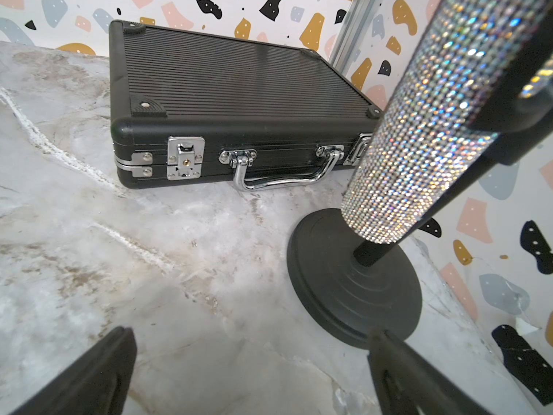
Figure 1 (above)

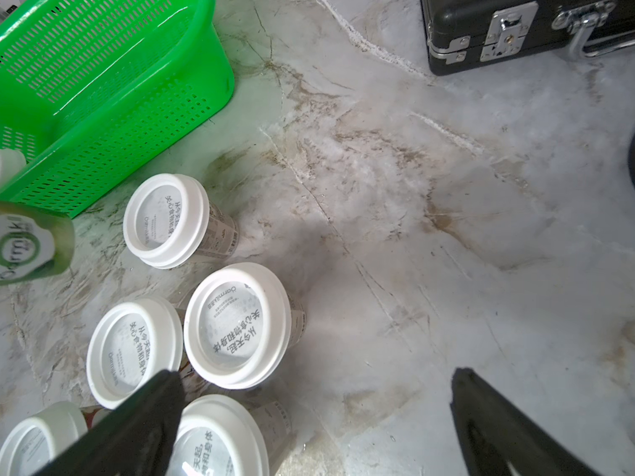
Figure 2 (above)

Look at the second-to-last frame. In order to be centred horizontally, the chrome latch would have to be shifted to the right.
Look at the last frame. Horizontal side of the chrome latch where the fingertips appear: left
